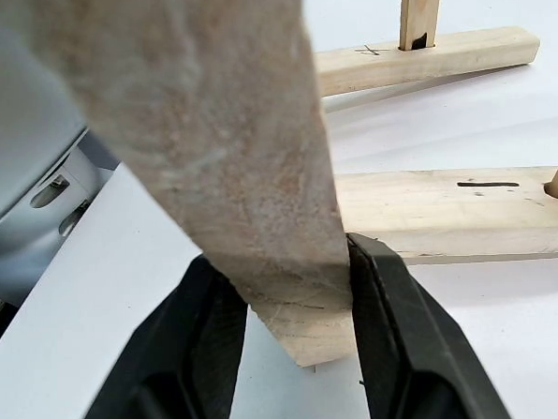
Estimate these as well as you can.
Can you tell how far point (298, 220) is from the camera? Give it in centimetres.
6.2 cm
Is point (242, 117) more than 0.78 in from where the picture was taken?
yep
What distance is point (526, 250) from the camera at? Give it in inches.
4.8 in
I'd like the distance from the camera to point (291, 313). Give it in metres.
0.080 m
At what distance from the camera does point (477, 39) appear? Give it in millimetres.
249 mm
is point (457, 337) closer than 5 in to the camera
yep
